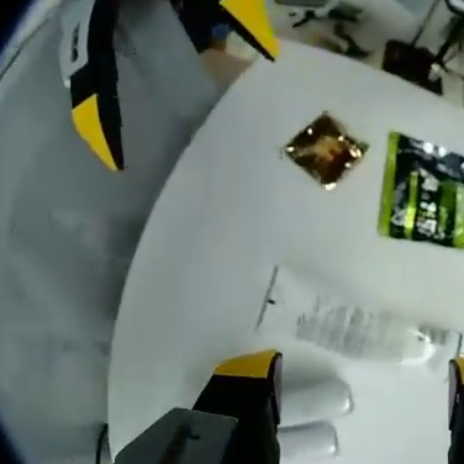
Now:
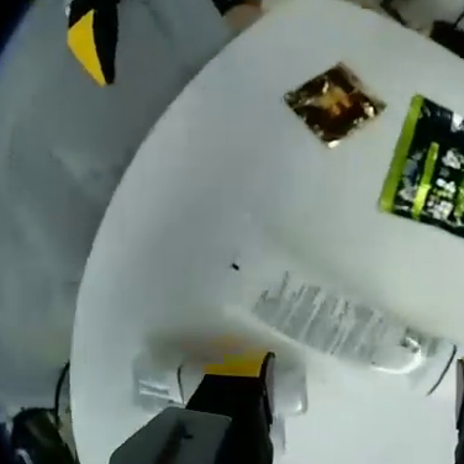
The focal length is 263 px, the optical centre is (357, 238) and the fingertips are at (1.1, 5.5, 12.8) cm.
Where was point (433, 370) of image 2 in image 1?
[448, 356]
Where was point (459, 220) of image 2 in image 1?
[443, 233]
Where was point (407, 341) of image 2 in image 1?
[422, 337]
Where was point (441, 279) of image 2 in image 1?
[438, 283]
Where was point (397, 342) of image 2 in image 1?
[414, 340]
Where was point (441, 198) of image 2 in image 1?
[425, 217]
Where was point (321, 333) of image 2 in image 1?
[355, 343]
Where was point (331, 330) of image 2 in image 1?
[362, 339]
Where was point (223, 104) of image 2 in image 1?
[228, 160]
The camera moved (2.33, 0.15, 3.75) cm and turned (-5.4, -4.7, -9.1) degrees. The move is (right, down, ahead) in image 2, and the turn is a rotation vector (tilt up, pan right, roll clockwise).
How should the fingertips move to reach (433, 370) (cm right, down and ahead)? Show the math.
Same point in image 1: (448, 356)
Lens distortion: noticeable, but triangulation still works here
Corrected for the turn = (448, 356) rotated by (5.4, 4.7, 9.1) degrees = (451, 345)
Disparity in y = 345 − 370 = -25 px
Pixels from centre = 345 − 238 = 107 px
Depth = (focal length × move down − pixels from centre × move ahead) / disparity = (263 × 0.15 − 107 × 3.75) / (-25) = (39.45 − 401.25) / (-25) = -361.8 / (-25) = 14.5 cm
Right of the camera ≈ 4.8 cm
Down from the camera ≈ 8.3 cm
Offset = (right, down, depth) − fingertips = (4.8, 8.3, 14.5) − (1.1, 5.5, 12.8) = (3.7, 2.8, 1.7) cm
If I closed now, would that point be between the fingertips? no
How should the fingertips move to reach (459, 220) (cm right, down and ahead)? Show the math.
Same point in image 1: (443, 233)
Lens distortion: too large to triangulate
Depth ≈ 19.6 cm
Right of the camera ≈ 8.0 cm
Down from the camera ≈ -1.4 cm
Offset = (right, down, depth) − fingertips = (8.0, -1.4, 19.6) − (1.1, 5.5, 12.8) = (6.9, -6.9, 6.8) cm
If I closed now, would that point be between the fingertips? no
